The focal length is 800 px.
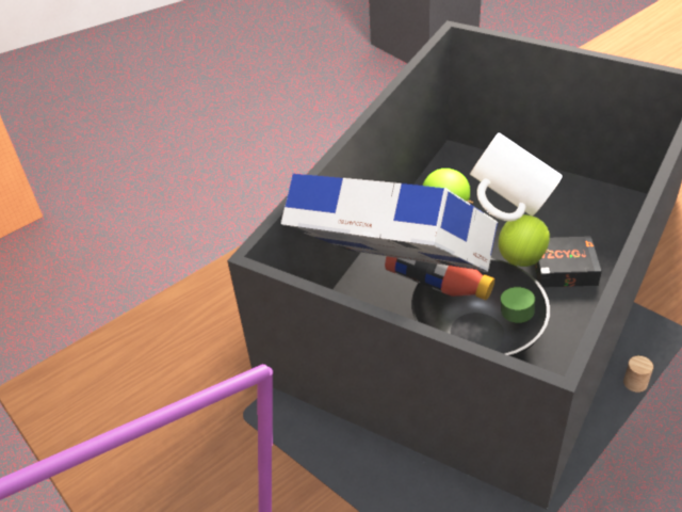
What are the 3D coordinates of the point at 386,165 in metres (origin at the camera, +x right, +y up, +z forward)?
(0.068, 0.134, 1.201)

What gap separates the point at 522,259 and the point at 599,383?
0.185m

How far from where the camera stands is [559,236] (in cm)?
121.8

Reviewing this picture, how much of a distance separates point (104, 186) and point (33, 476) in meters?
2.495

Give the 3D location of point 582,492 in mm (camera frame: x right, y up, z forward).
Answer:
(569, -557, 1903)

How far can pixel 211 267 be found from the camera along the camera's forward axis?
1224 mm

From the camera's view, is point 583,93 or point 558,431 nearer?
point 558,431

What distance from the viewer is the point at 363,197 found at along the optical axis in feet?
2.974

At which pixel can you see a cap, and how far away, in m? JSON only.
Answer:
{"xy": [517, 304], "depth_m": 1.049}

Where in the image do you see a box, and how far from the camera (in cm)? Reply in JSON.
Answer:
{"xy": [569, 264], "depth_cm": 113.3}

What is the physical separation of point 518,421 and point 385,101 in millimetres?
502

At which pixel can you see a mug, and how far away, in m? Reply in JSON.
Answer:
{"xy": [514, 178], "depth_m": 1.051}

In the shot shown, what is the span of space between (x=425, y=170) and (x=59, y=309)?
1506 mm

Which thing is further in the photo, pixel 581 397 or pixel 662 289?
pixel 662 289

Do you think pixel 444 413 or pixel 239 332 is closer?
pixel 444 413

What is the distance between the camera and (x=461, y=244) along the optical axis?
2.990 ft

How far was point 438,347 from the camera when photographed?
81.5 cm

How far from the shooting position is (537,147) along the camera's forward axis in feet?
4.343

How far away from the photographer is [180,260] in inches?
100.78

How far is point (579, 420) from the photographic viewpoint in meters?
0.916
